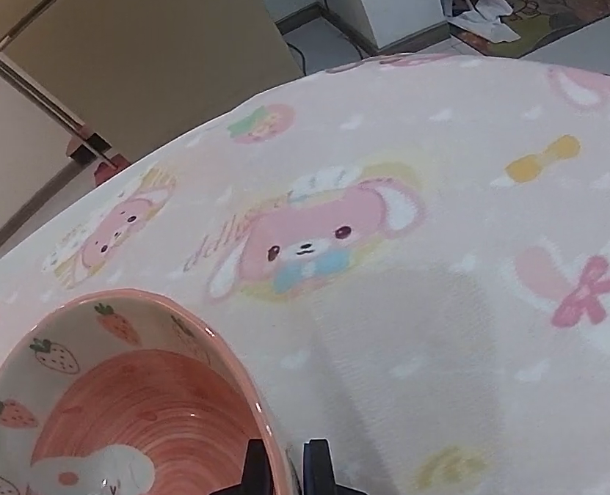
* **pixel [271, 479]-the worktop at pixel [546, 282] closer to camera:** pixel [271, 479]
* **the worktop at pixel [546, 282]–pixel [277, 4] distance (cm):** 161.2
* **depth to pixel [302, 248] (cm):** 16.9
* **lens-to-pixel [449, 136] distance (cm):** 17.2
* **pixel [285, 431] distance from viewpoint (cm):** 13.7
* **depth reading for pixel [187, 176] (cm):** 21.4
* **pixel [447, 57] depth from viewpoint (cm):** 19.7
